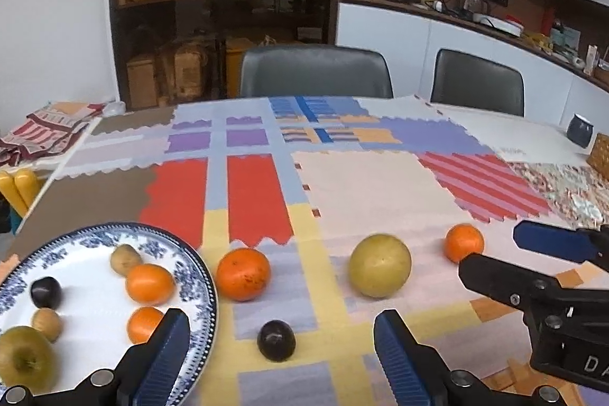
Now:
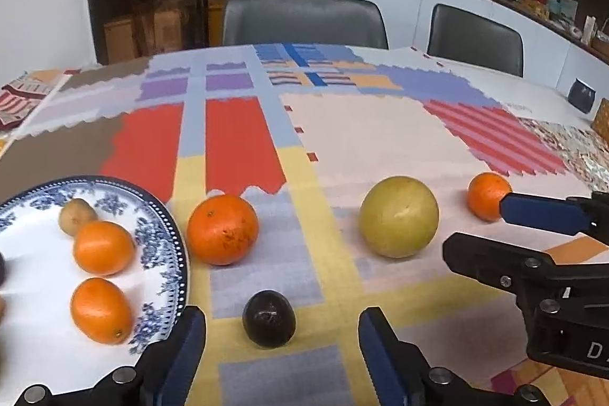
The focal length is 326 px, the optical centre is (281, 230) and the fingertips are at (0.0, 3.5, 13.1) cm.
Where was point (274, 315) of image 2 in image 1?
[280, 337]
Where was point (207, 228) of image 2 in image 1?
[232, 273]
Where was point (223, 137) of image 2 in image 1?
[242, 192]
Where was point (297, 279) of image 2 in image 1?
[299, 312]
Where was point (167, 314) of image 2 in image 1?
[202, 335]
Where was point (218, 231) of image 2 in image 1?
[240, 275]
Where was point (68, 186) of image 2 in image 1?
[114, 230]
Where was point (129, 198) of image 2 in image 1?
[167, 244]
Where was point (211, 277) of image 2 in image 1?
[233, 309]
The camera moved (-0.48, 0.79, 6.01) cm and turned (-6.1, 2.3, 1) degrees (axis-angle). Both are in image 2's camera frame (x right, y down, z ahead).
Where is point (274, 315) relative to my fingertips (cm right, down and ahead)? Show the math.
Same point in image 1: (280, 337)
Lens distortion: too large to triangulate
Depth ≈ 14.4 cm
Right of the camera = (x - centre x) * depth / focal length = (274 - 281) * 14.4 / 326 = -0.3 cm
Down from the camera = (y - centre y) * depth / focal length = (315 - 230) * 14.4 / 326 = 3.8 cm
From the fingertips = (right, down, depth) - fingertips = (-0.3, 3.8, 14.4) - (0.0, 3.5, 13.1) = (-0.3, 0.3, 1.3) cm
If I closed now, would that point be between the fingertips? maybe
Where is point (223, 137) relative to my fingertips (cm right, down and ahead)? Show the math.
Same point in image 1: (242, 192)
Lens distortion: too large to triangulate
Depth ≈ 28.8 cm
Right of the camera ≈ -5.4 cm
Down from the camera ≈ -8.6 cm
From the fingertips = (right, down, depth) - fingertips = (-5.4, -8.6, 28.8) - (0.0, 3.5, 13.1) = (-5.4, -12.1, 15.7) cm
If I closed now, would that point be between the fingertips? no
